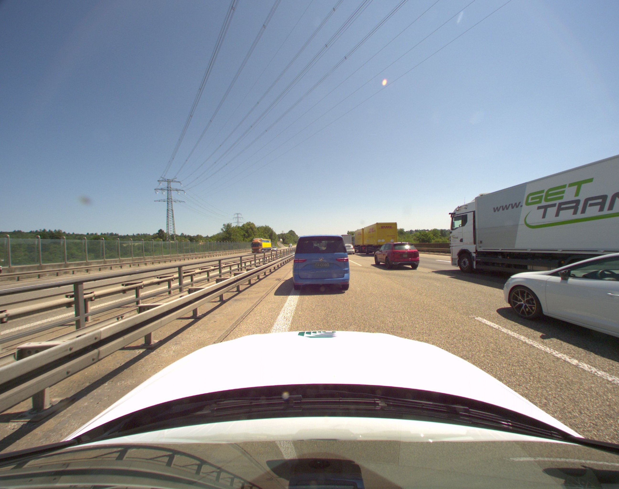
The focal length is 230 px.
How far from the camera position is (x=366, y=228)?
33.9m

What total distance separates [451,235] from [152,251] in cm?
3834

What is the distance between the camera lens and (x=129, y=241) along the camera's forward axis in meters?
30.2

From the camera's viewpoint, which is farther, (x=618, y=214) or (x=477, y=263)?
(x=477, y=263)

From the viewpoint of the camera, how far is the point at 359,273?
11.8 m

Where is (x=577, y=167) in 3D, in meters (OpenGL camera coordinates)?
(7.60, 2.14, -6.67)

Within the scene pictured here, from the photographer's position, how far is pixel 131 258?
3007 cm

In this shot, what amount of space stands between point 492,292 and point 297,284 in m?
5.92

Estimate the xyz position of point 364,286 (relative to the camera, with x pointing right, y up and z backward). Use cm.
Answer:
(181, -154, -836)

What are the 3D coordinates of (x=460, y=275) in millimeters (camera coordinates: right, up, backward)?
(6766, -1463, -10718)

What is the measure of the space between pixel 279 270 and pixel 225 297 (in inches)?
285

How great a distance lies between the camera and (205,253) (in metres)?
50.5

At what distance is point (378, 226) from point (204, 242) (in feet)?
127

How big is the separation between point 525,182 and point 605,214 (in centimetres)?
250

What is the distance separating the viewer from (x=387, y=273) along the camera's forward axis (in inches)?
462

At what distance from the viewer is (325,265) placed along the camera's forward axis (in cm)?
733

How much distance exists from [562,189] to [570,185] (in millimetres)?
241

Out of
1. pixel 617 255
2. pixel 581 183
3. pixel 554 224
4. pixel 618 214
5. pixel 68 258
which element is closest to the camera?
pixel 617 255

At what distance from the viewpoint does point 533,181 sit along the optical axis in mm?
8023

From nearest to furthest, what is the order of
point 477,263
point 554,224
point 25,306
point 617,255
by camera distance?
point 617,255, point 25,306, point 554,224, point 477,263

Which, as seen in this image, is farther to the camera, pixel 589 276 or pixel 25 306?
pixel 25 306

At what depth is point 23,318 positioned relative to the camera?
12.0 ft

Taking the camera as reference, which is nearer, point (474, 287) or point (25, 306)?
point (25, 306)
